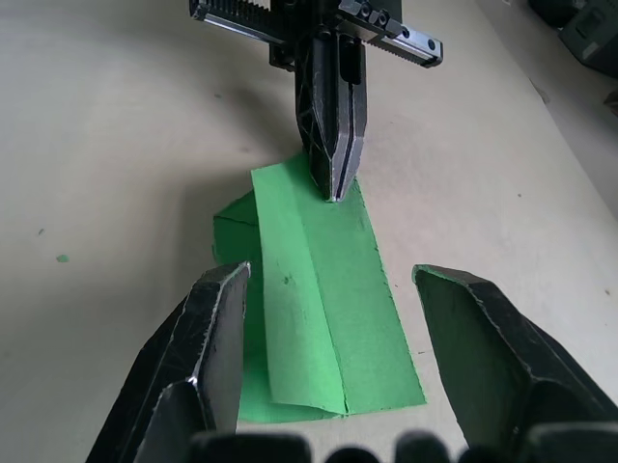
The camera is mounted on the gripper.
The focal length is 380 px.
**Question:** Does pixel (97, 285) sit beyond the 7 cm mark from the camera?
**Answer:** yep

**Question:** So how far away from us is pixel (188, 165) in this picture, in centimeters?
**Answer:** 15.2 cm

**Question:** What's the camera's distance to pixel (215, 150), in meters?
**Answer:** 0.161 m

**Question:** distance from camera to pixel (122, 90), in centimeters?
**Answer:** 15.6 cm

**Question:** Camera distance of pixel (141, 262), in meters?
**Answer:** 0.125 m

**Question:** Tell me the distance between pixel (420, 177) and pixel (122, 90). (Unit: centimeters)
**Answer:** 15.5 cm

